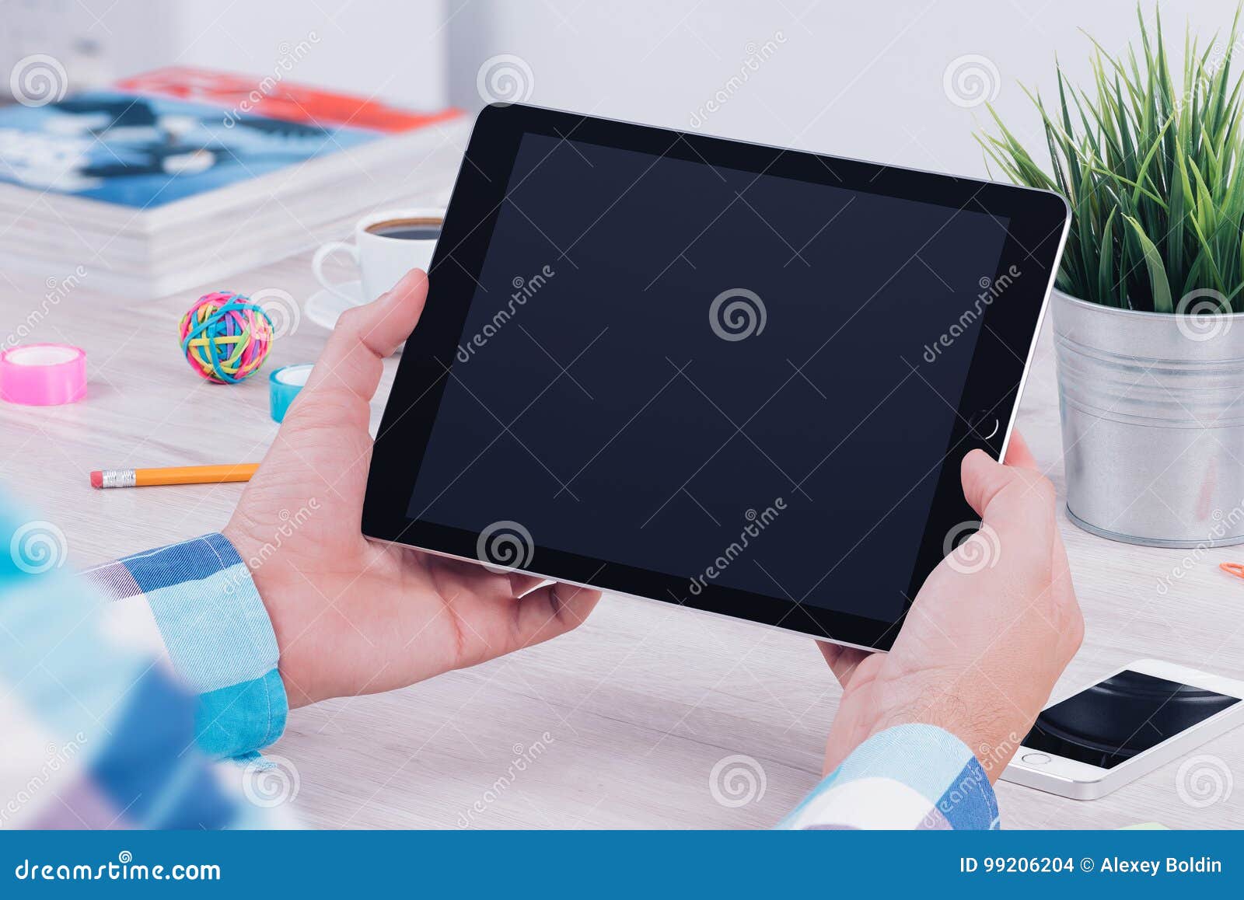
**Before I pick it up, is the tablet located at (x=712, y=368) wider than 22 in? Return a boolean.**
false

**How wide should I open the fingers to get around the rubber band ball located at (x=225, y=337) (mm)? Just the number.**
47

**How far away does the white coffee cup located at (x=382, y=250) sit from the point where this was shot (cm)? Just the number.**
113.2

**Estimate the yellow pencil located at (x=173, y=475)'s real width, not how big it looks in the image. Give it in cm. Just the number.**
0.8

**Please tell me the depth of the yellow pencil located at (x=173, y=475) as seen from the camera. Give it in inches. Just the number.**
39.3

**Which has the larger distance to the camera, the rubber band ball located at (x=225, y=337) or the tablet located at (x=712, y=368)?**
rubber band ball

